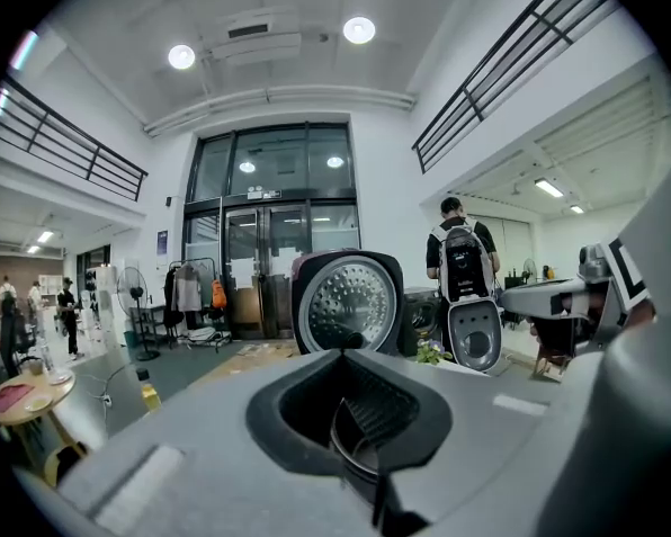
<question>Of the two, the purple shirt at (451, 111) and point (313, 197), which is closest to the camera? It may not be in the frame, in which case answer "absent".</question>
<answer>absent</answer>
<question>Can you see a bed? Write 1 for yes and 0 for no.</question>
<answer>0</answer>
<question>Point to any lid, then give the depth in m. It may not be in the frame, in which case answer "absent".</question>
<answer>(348, 302), 0.33 m</answer>
